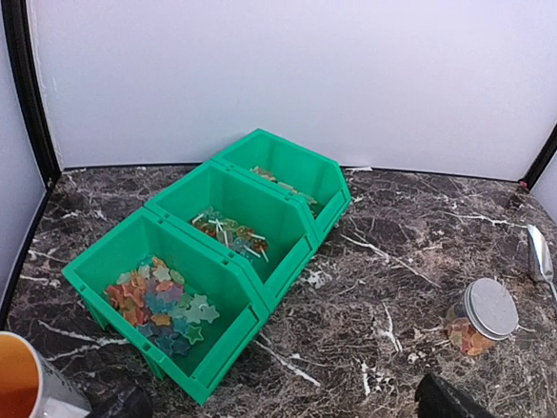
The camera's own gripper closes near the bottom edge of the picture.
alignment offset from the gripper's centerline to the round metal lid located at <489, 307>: right 25.6 centimeters / down 13.5 centimeters
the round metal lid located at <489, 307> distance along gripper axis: 20.8 centimeters
